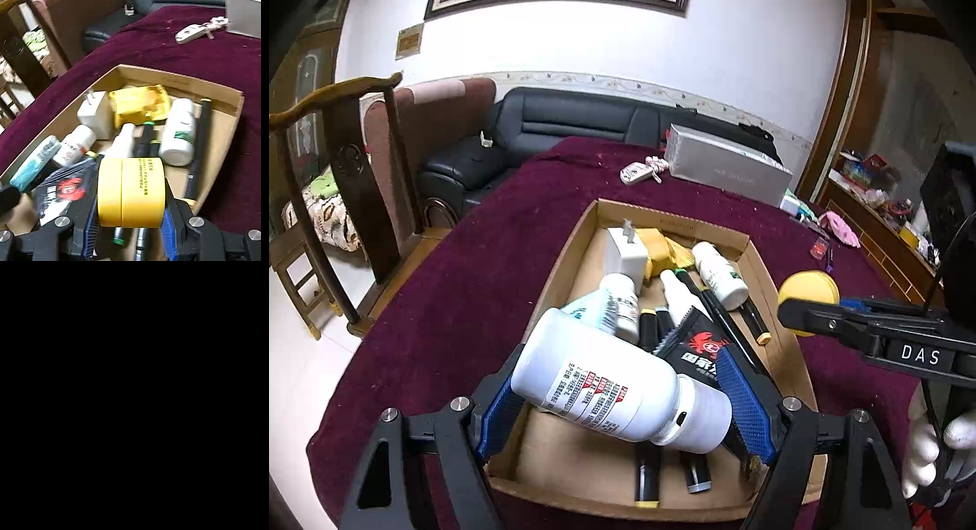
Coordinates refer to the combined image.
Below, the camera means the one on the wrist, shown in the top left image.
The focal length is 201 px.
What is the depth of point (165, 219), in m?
0.09
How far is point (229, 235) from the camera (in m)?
0.07
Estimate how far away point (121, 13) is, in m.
1.36
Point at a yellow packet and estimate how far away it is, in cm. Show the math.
Location: (139, 105)
Edges: (112, 109), (172, 100)
Size in pixels = √((172 − 112)² + (109 − 100)²) = 61 px
True size ≈ 8.1 cm
Distance = focal length × true size ÷ size in pixels = 201 × 8.1 ÷ 61 = 26.7 cm
